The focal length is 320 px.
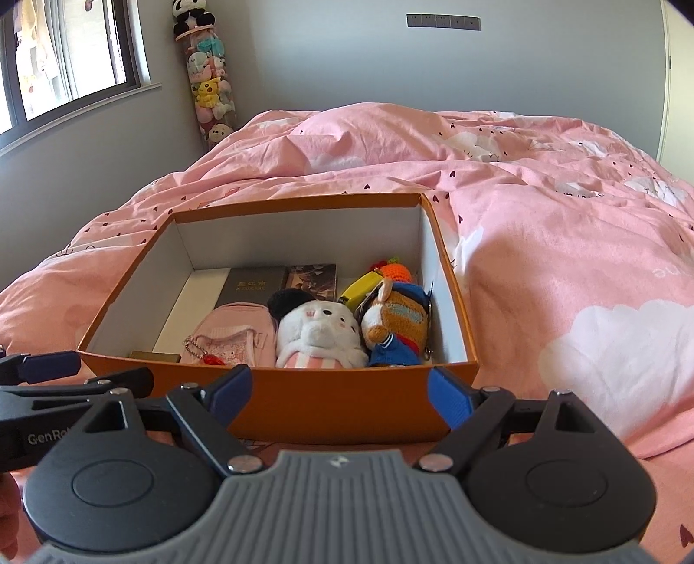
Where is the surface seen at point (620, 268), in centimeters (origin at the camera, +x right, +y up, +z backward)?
(24.6, 2.1, -21.4)

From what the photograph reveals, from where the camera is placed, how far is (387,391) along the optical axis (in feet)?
0.65

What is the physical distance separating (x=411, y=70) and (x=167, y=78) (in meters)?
1.52

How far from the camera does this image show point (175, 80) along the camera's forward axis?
1591 millimetres

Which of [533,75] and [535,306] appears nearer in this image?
[535,306]

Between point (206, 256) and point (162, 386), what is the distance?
234mm

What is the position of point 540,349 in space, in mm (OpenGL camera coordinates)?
(157, -46, -227)

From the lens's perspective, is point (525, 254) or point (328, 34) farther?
point (328, 34)

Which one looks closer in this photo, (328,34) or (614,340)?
(614,340)

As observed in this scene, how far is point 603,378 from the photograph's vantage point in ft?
0.56

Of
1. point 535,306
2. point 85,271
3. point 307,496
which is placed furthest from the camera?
point 85,271

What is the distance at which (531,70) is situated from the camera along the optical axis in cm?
129.2

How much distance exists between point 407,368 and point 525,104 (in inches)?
77.56

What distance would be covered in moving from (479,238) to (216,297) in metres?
0.33

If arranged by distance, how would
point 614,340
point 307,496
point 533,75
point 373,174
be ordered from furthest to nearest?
point 533,75, point 373,174, point 614,340, point 307,496

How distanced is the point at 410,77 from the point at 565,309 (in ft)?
6.05

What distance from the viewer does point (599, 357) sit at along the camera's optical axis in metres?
0.18

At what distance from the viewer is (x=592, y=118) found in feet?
4.30

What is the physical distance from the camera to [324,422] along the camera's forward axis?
0.23 m

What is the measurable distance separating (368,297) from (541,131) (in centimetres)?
87.3

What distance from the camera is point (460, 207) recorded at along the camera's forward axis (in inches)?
17.60

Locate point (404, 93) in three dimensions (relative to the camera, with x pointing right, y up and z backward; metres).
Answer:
(0.343, 1.167, -1.640)

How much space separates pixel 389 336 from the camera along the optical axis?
0.25 m
